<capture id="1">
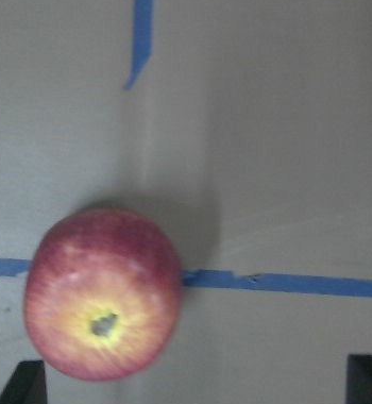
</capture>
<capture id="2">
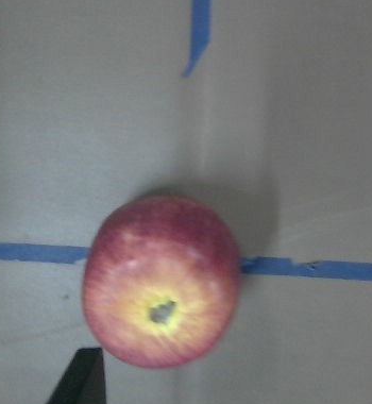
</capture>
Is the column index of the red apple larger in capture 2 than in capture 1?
yes
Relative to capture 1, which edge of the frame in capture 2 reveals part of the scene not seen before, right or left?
left
